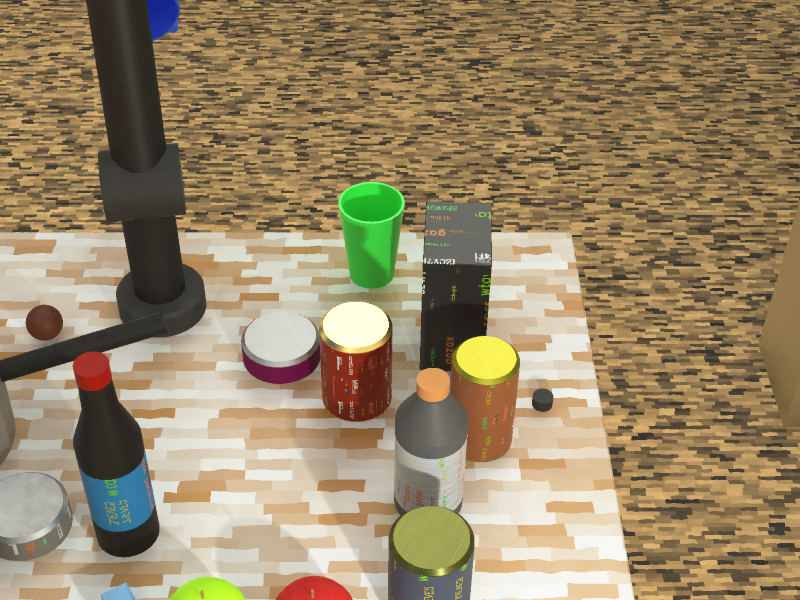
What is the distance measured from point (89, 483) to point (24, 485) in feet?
0.392

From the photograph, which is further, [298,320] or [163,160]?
[298,320]

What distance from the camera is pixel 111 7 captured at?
3.926ft

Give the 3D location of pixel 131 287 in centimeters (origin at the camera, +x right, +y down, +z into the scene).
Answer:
(-30.1, -1.4, 142.2)

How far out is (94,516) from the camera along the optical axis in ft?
3.834

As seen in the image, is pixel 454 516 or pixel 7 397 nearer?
pixel 454 516

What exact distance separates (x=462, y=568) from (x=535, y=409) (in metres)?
0.306

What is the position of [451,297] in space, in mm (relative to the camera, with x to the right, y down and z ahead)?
(53, -3, 1304)

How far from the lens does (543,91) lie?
10.943 ft

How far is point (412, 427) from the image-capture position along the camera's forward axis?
114.8cm

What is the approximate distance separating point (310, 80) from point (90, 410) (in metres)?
2.380

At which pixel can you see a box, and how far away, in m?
[454,278], 1.286 m

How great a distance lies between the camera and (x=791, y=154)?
3.143 meters

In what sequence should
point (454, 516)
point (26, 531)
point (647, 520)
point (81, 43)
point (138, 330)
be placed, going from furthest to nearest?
point (81, 43) → point (647, 520) → point (138, 330) → point (26, 531) → point (454, 516)

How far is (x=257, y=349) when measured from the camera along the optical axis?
135.3cm

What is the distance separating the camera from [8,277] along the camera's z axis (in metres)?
1.484

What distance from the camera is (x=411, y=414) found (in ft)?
3.769

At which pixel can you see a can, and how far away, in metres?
[430,555], 1.071 metres

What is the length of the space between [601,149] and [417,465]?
83.00 inches
